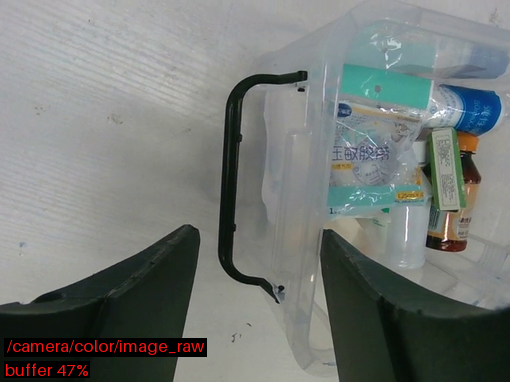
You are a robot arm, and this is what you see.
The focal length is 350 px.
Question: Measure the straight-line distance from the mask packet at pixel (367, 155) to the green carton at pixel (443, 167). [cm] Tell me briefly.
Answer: Looks like 7 centimeters.

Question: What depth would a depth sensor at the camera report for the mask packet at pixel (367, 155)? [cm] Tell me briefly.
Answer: 21 centimeters or so.

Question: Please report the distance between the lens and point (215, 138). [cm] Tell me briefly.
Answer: I'd estimate 24 centimeters.

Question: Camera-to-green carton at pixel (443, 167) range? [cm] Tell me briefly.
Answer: I'd say 24 centimeters.

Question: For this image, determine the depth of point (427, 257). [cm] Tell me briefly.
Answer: Approximately 32 centimeters.

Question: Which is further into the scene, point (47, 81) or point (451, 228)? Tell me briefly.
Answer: The more distant is point (451, 228).

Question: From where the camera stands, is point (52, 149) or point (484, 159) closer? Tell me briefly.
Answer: The nearer one is point (52, 149).

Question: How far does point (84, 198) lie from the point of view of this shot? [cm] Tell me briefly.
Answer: Roughly 22 centimeters from the viewpoint.

